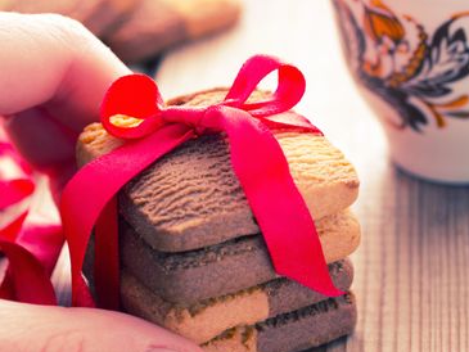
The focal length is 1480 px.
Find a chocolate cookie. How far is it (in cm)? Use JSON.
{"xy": [222, 262], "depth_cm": 28.7}
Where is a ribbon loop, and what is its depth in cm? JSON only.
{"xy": [253, 80], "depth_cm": 31.3}
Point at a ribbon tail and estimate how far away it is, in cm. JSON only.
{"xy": [276, 203], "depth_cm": 28.7}
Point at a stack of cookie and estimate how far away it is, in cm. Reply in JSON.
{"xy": [229, 249], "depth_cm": 28.9}
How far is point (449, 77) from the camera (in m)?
0.346
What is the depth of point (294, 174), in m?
0.294
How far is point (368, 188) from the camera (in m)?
0.374
